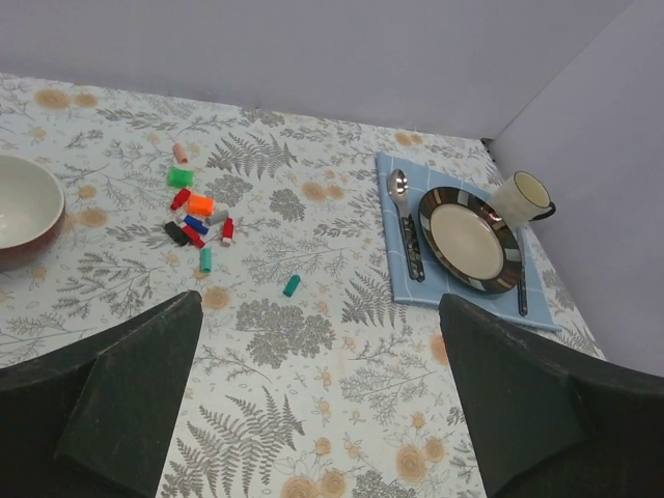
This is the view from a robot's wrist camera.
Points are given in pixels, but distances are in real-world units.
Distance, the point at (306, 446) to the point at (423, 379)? It comes to 19.4 cm.
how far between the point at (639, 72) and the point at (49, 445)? Estimated: 97.4 cm.
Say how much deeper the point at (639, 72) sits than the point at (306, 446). Roughly 28.1 cm farther from the camera.
